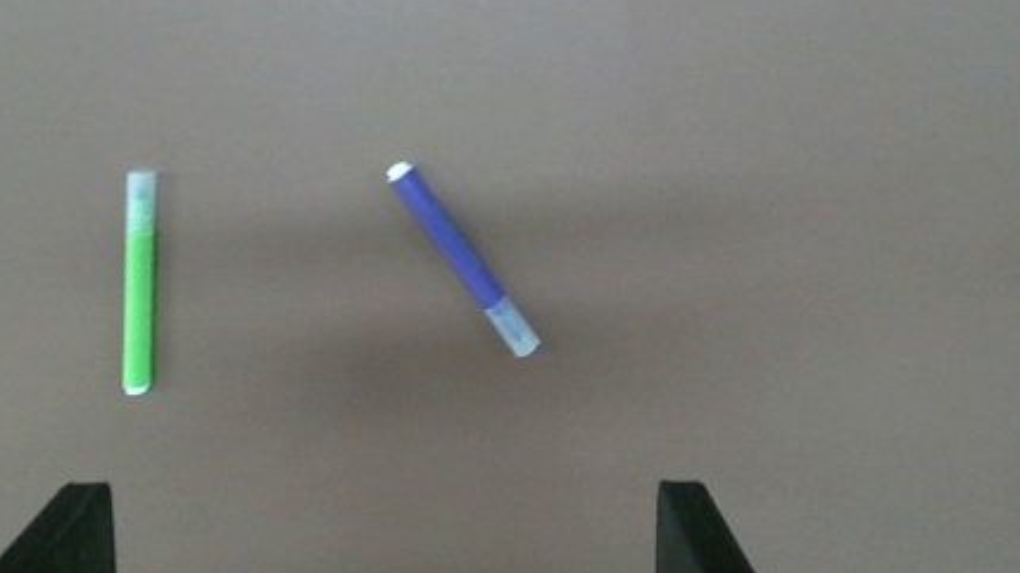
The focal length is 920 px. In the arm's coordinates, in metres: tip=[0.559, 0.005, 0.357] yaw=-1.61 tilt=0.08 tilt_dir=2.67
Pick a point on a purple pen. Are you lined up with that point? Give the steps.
Purple pen: at (403, 174)
Spot straight below the gripper: (448, 161)
Gap right in the image ≈ -0.026 m
Gap up in the image ≈ -0.006 m
Image right, in the arm's axes = (cos(yaw), sin(yaw)) = (cos(-1.61), sin(-1.61)) = (-0.039, -0.999)
Image up, in the arm's axes = (-sin(yaw), cos(yaw)) = (0.999, -0.039)
Move = gap right · image right + gap up · image up = -0.026 · (-0.039, -0.999) + (-0.006) · (0.999, -0.039) = (-0.005, 0.026) m
Goal = tip + move = (0.559, 0.005) + (-0.005, 0.026) = (0.554, 0.031) m
Distance to move = √((-0.005)² + 0.026²) = 0.026 m
Lined up (within 0.02 m)? 0.026 ≥ 0.02, so no
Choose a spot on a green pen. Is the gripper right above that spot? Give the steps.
Green pen: at (139, 181)
Spot straight below the gripper: (448, 161)
Gap right in the image ≈ -0.179 m
Gap up in the image ≈ -0.010 m
Image right, in the arm's axes = (cos(yaw), sin(yaw)) = (cos(-1.61), sin(-1.61)) = (-0.039, -0.999)
Image up, in the arm's axes = (-sin(yaw), cos(yaw)) = (0.999, -0.039)
Move = gap right · image right + gap up · image up = -0.179 · (-0.039, -0.999) + (-0.010) · (0.999, -0.039) = (-0.003, 0.179) m
Goal = tip + move = (0.559, 0.005) + (-0.003, 0.179) = (0.556, 0.184) m
Distance to move = √((-0.003)² + 0.179²) = 0.179 m
Lined up (within 0.02 m)? 0.179 ≥ 0.02, so no
